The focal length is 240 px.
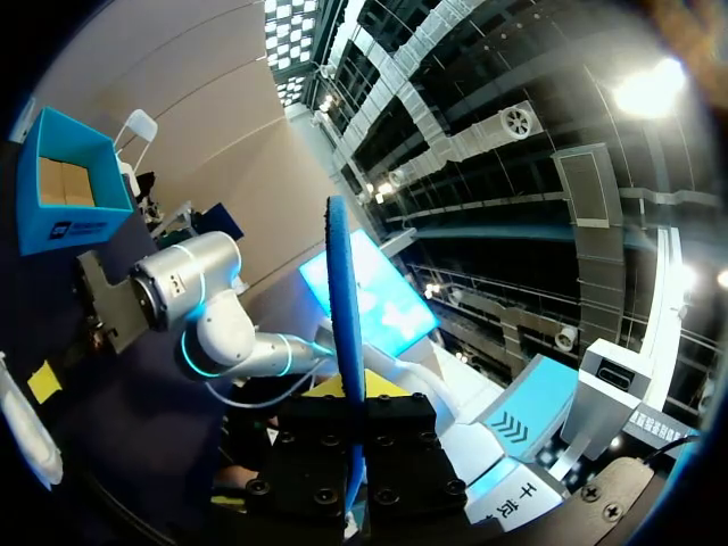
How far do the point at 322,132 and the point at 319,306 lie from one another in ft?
28.799

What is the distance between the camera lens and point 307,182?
214.9 cm

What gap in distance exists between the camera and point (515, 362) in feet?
20.947

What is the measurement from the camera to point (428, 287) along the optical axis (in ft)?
31.247

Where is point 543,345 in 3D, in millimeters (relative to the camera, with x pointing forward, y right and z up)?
(5265, 5191, -1906)

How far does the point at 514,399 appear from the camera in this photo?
5.093 ft

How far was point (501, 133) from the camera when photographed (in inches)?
140.77

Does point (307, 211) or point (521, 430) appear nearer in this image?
point (521, 430)

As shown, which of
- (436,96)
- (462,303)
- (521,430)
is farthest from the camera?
(462,303)

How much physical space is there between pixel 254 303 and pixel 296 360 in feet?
5.826

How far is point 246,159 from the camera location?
2007mm

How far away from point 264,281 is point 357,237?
0.927 metres

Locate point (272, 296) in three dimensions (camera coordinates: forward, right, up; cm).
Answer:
(204.2, -79.6, -15.7)

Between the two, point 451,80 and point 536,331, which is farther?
point 536,331

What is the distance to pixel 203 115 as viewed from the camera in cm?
150.9

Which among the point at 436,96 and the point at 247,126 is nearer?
the point at 247,126

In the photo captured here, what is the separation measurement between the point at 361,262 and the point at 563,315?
5.812 metres

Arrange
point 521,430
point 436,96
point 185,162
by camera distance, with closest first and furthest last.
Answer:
point 521,430 < point 185,162 < point 436,96

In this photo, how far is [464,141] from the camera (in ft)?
14.613

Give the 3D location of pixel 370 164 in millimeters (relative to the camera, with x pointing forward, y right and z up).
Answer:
(8232, 313, 4242)

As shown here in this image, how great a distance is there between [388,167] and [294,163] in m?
6.184

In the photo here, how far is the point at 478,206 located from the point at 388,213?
422.3cm

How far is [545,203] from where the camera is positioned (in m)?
4.066
